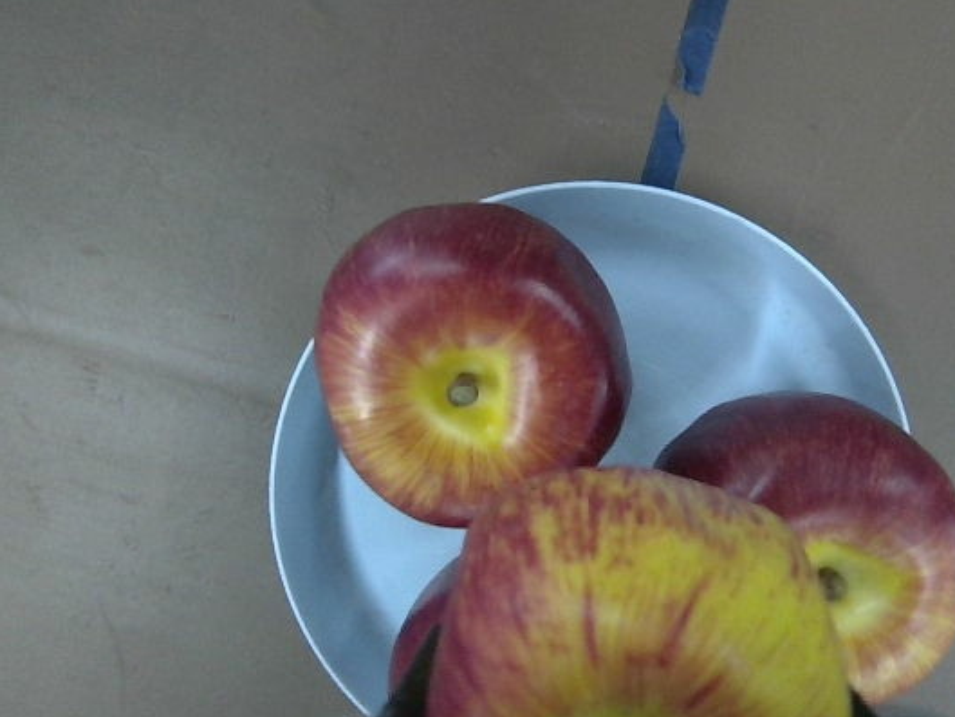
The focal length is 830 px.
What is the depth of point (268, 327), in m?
0.253
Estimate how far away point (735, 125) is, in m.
0.240
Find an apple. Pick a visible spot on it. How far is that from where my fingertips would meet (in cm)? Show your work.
Where the fingertips would meet: at (612, 665), depth ≈ 16.0 cm
Apple: at (470, 338), depth ≈ 18.1 cm
Forward = object depth − fingertip depth = 18.1 − 16.0 = 2.1 cm
Right of the fingertips ≈ -2.9 cm
Down from the fingertips ≈ -6.3 cm
Total distance = √(forward² + right² + down²) = √(2.1² + (-2.9)² + (-6.3)²) = 7.2 cm
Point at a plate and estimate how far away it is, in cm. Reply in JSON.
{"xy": [732, 316], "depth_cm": 24.3}
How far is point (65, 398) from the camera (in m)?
0.259
